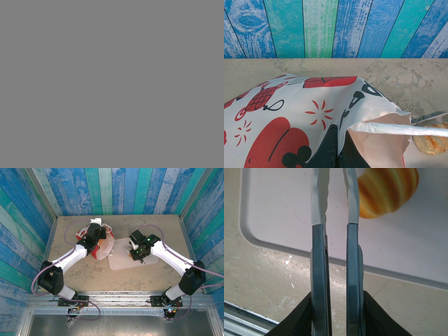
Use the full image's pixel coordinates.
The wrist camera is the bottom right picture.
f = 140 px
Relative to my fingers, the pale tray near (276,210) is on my left.
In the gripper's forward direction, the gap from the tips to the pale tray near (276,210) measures 15.5 cm.
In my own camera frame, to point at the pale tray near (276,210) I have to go up.
